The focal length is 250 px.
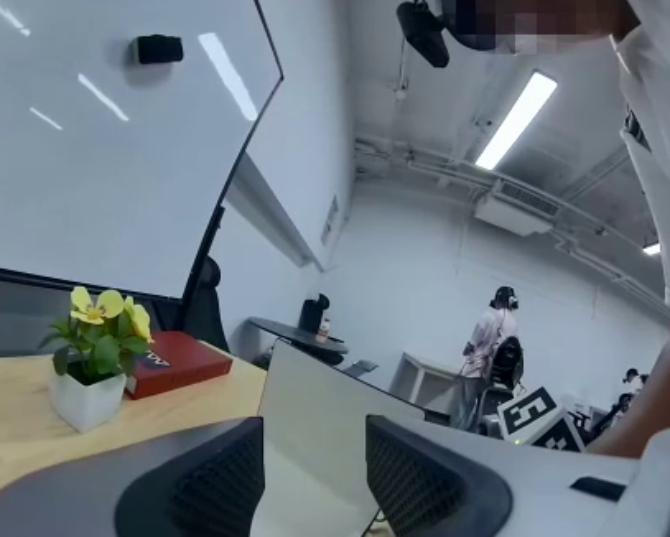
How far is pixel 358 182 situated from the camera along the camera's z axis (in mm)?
3815

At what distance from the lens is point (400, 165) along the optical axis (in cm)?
343.4

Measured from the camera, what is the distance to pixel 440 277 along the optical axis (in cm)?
339.7

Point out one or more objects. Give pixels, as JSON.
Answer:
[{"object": "notebook", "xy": [323, 402]}]

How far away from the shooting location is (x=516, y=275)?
3.293 m

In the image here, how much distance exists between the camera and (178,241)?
60.6cm

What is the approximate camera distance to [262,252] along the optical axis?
1790 mm

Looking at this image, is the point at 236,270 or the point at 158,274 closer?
the point at 158,274

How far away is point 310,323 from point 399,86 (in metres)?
2.720

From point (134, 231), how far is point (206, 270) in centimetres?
63.0

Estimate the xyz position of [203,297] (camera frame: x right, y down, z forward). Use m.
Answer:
(-0.622, 0.129, 1.080)

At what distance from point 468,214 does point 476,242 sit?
17.56 inches

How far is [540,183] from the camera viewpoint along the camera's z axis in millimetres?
2871

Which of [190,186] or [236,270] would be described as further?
[236,270]

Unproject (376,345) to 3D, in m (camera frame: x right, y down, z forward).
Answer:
(0.570, 1.043, 3.282)

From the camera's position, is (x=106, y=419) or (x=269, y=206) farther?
(x=269, y=206)

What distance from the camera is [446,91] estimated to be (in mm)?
2144

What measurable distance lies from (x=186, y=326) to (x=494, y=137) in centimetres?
271.8
